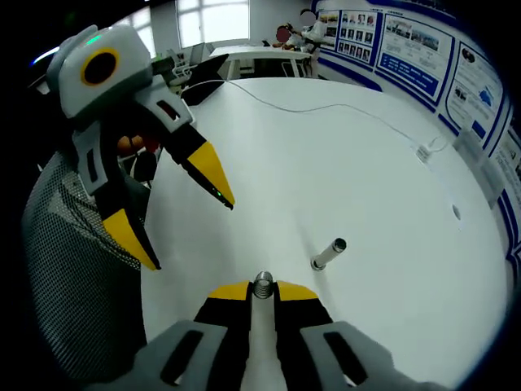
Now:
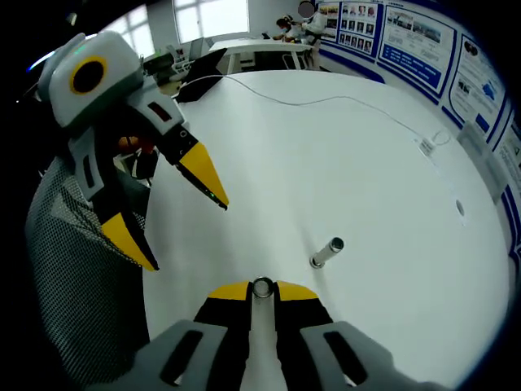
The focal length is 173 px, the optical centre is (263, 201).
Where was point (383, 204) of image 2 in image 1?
[381, 207]
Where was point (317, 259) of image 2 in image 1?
[318, 261]
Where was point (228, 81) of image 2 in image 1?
[229, 87]
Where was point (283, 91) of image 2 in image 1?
[283, 98]
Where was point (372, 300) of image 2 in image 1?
[372, 300]
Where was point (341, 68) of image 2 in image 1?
[339, 77]
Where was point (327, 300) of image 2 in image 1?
[327, 301]
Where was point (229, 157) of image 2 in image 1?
[230, 160]
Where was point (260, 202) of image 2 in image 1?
[261, 204]
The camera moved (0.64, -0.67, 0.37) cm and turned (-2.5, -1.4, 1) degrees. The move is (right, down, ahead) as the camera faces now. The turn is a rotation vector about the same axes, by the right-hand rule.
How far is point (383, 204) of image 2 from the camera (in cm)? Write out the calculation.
Same point in image 1: (381, 207)
Lens distortion: too large to triangulate
Depth by eye ≈ 20.2 cm
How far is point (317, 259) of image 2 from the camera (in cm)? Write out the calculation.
Same point in image 1: (318, 261)
Lens distortion: small
Without the rotation = (318, 261) rotated by (2.5, 1.4, -1) degrees = (323, 252)
Disparity in y = 252 - 259 = -7 px, too small to triangulate
Depth by eye ≈ 15.2 cm
